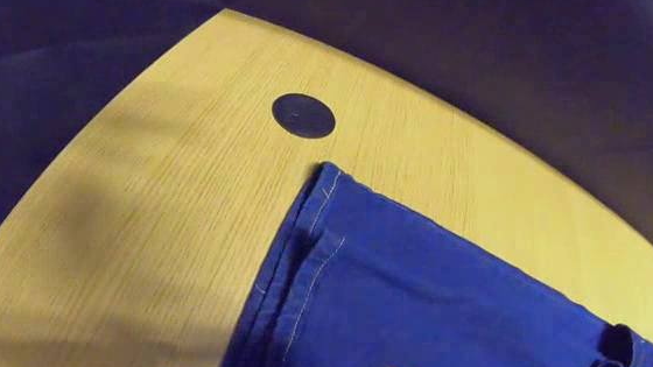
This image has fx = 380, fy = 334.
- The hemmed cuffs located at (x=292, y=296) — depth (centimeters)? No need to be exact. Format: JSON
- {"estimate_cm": 20}
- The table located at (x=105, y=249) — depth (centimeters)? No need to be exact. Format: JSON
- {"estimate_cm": 18}
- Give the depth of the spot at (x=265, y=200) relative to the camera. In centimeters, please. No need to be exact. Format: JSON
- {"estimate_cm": 24}
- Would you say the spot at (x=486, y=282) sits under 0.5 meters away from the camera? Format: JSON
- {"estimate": true}
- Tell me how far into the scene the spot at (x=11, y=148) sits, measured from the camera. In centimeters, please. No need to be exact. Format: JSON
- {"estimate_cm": 30}
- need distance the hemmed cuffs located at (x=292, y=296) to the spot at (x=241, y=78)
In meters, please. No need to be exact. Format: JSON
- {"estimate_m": 0.21}
